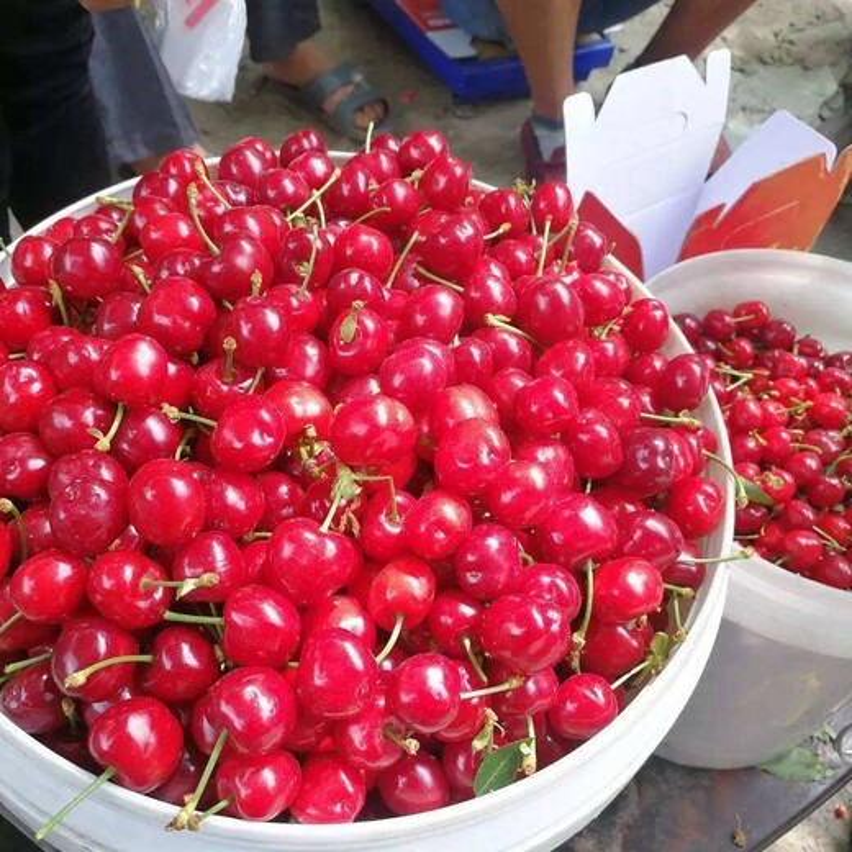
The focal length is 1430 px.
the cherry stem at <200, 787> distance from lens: 422 millimeters
